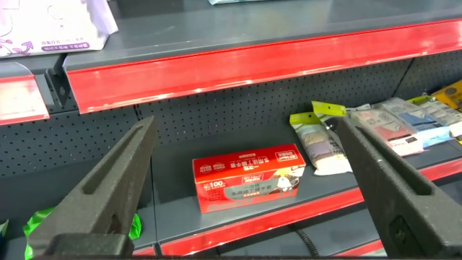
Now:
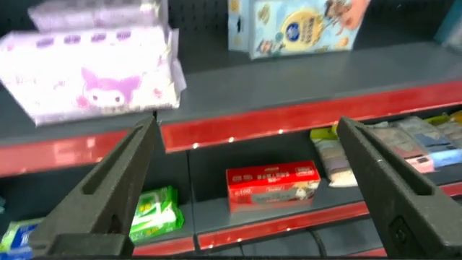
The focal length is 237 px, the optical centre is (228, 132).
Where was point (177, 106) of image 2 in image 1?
[99, 48]
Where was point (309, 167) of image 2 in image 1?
[291, 151]
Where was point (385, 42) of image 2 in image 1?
out of view
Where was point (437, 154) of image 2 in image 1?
[425, 132]
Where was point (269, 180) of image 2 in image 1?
[245, 168]
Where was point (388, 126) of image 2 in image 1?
[370, 108]
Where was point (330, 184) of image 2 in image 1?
[316, 172]
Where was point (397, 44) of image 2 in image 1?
out of view
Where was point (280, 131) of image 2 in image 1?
[251, 82]
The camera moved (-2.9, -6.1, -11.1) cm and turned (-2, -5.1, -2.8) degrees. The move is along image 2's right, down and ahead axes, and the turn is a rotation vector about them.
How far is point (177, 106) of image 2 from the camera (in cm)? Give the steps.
In image 1: (99, 48)
Lens distortion: small
Without the rotation = (99, 48) rotated by (2, 5.1, 2.8) degrees = (128, 37)
Shift in y = 37 - 106 = -69 px
Pixels from centre = 37 - 132 = -95 px
Depth = (focal length × move down - pixels from centre × move ahead) / shift = (237 × (-6.1) - (-95) × (-11.1)) / (-69) = (-1445.7 - 1054.5) / (-69) = -2500.2 / (-69) = 36.2 cm
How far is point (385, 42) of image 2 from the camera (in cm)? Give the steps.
In image 1: out of view, so can't triangulate
Depth ≈ 49.0 cm
